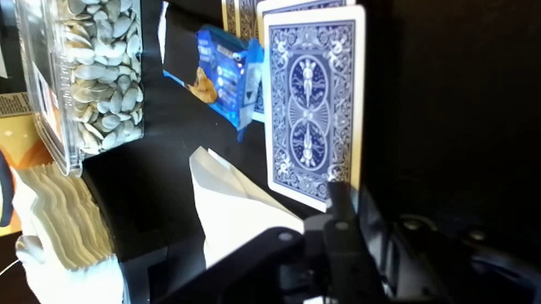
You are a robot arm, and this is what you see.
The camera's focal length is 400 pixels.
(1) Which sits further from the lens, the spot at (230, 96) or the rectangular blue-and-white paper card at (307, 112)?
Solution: The spot at (230, 96).
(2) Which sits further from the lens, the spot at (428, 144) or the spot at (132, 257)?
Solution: The spot at (132, 257).
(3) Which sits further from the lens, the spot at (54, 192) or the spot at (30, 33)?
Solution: The spot at (54, 192).
